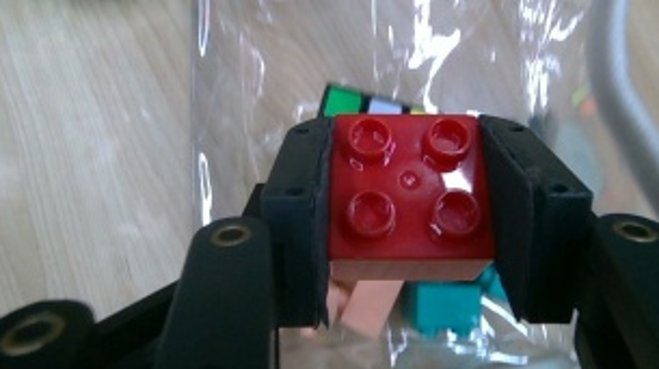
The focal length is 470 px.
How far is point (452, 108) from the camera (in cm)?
27.6
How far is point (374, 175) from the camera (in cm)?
9.5
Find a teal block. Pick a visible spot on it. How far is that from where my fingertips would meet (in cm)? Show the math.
Where the fingertips would meet: pixel (403, 148), depth ≈ 11.2 cm
Teal block: pixel (441, 309), depth ≈ 22.1 cm
Forward = object depth - fingertip depth = 22.1 - 11.2 = 10.9 cm
Right of the fingertips ≈ 2.7 cm
Down from the fingertips ≈ 8.3 cm
Straight-line distance = √(forward² + right² + down²) = √(10.9² + 2.7² + 8.3²) = 14.0 cm
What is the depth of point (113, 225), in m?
0.232
